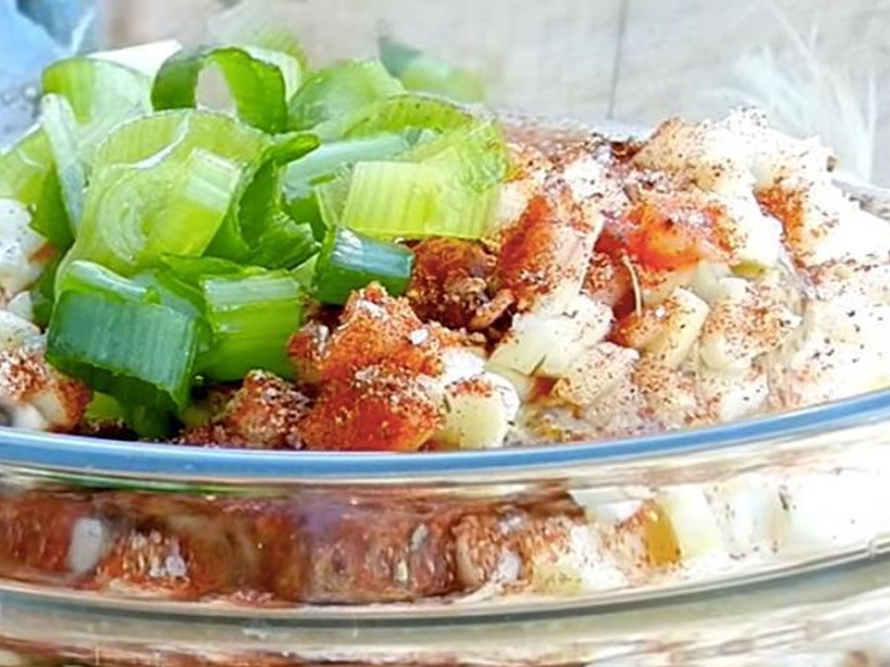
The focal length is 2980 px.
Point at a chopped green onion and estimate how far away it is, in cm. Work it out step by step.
Location: (156, 209)
Edge pixels: (78, 239), (241, 176)
Span in the image = sqrt((241 - 78)^2 + (239 - 176)^2) = 175 px
Actual span ≈ 1.9 cm
Depth = focal length * actual span / span in the image = 2980 * 1.9 / 175 = 32.4 cm
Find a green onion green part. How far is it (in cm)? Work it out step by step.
Location: (415, 202)
Edge pixels: (347, 196), (495, 207)
Span in the image = sqrt((495 - 347)^2 + (207 - 196)^2) = 148 px
Actual span ≈ 1.6 cm
Depth = focal length * actual span / span in the image = 2980 * 1.6 / 148 = 32.2 cm
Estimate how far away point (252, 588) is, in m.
0.261
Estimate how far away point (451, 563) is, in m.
0.260
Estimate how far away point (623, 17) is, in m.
0.430
